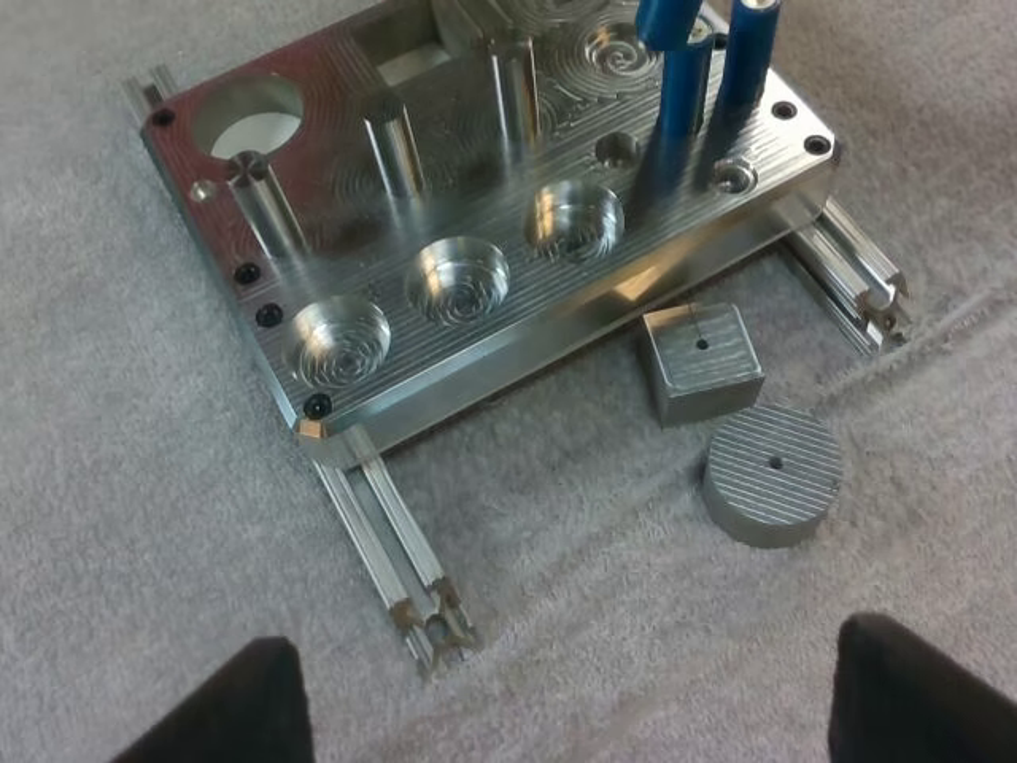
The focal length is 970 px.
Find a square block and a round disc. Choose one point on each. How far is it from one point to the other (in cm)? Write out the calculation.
Square block: pixel (699, 361), depth ≈ 38.5 cm
Round disc: pixel (771, 476), depth ≈ 36.2 cm
Difference in the image plane ≈ 4.9 cm
Depth difference = 38.5 − 36.2 = 2.3 cm
Distance = √(difference in the image plane² + depth difference²) = √(4.9² + 2.3²) = 5.4 cm
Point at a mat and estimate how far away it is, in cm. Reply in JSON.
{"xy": [143, 523], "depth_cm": 40.1}
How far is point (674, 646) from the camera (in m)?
0.364
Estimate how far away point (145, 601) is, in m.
0.386
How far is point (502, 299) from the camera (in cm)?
37.4
